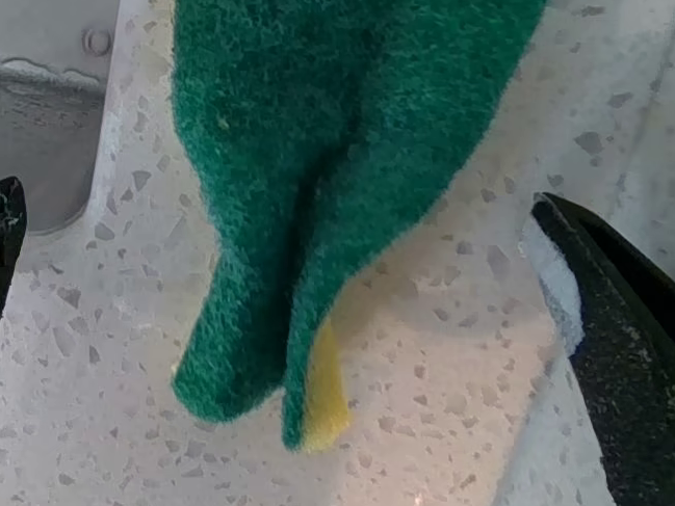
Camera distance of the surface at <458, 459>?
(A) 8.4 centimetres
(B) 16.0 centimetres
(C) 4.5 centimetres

B

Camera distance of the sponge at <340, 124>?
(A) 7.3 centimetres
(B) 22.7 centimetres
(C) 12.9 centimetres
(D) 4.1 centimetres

C

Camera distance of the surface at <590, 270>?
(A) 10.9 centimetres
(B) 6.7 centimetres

A

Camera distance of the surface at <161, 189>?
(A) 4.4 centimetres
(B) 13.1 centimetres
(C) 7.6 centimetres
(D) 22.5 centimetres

B

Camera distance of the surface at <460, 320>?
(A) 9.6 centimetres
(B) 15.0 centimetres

B

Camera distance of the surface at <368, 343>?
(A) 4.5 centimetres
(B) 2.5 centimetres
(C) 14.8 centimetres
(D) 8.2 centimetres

C

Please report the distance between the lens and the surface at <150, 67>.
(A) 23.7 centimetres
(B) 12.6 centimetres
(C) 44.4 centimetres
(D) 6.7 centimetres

B

